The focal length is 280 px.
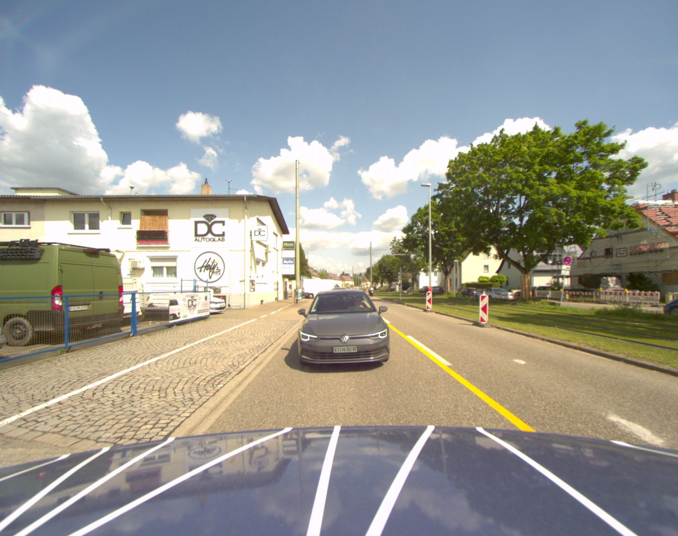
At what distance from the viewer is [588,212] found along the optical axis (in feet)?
66.0

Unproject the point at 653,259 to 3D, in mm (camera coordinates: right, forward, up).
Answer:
(28239, 25049, 679)

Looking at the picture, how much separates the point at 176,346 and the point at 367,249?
47.1 meters

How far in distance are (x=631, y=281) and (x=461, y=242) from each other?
16286 millimetres

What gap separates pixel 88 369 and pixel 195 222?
1432cm

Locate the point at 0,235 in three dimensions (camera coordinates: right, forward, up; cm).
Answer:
(-2193, 1803, 203)

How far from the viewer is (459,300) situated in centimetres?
2927

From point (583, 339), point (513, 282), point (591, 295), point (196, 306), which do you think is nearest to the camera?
point (583, 339)

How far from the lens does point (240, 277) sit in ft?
58.6

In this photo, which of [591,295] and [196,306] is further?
[591,295]

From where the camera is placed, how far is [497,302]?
23711mm

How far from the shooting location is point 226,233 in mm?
18007

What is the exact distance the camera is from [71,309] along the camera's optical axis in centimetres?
616

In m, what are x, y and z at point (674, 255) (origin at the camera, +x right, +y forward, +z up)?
(29.17, 24.29, 0.97)

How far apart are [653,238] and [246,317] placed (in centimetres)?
3639

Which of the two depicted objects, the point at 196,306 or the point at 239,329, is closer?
the point at 239,329

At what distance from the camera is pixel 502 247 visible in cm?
2245

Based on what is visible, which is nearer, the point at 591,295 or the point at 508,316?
the point at 508,316

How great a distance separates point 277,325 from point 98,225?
1539 cm

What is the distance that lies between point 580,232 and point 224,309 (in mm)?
27248

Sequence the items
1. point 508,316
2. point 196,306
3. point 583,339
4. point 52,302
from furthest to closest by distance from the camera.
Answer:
point 508,316 > point 196,306 > point 583,339 > point 52,302

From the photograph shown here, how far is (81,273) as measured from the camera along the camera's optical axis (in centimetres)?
732

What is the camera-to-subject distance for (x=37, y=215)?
18.1 meters
